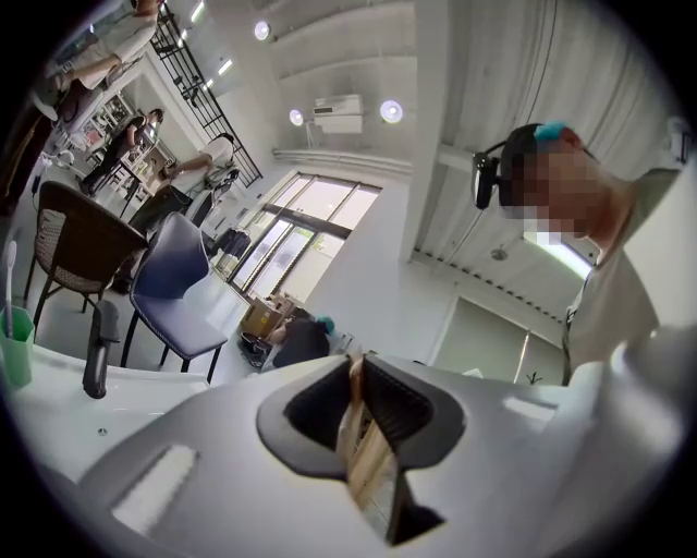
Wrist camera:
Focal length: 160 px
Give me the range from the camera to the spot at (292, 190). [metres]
5.05 m.
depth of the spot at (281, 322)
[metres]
2.29 m.
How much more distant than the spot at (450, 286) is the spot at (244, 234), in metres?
1.17 m.
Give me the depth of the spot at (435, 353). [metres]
2.27 m.
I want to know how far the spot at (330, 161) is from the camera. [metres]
4.58 m.
